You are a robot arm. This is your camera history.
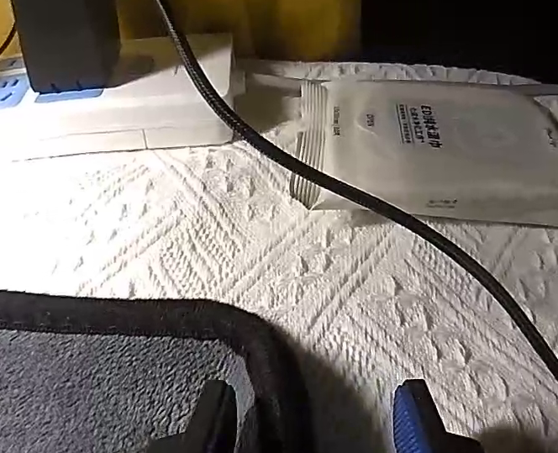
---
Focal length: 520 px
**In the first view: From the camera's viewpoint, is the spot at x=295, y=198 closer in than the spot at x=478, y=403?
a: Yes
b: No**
b

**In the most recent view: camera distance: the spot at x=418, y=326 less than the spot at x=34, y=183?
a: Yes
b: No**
a

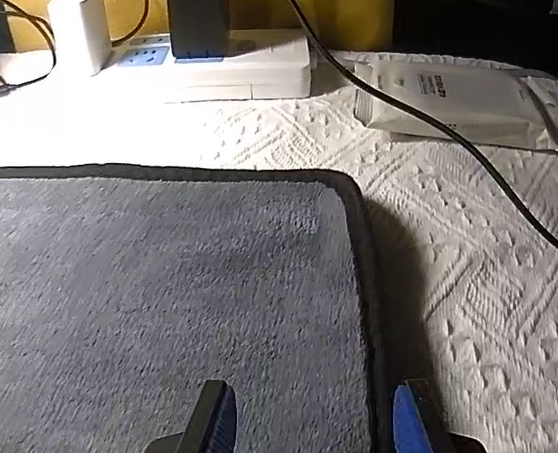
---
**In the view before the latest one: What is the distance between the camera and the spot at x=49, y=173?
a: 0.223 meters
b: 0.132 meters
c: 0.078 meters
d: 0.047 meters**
a

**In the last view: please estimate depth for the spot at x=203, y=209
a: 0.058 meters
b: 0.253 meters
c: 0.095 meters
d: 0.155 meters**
b

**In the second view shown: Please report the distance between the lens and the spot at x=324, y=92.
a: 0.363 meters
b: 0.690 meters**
a

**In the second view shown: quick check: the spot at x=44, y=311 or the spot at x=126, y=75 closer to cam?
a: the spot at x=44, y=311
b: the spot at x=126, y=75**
a

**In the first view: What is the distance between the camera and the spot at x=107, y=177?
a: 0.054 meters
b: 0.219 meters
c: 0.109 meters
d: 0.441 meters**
b

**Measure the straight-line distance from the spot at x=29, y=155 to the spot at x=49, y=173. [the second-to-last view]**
0.017 meters

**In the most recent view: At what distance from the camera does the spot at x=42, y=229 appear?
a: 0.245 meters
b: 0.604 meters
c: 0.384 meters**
a

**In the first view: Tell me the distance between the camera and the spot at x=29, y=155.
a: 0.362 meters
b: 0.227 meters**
b

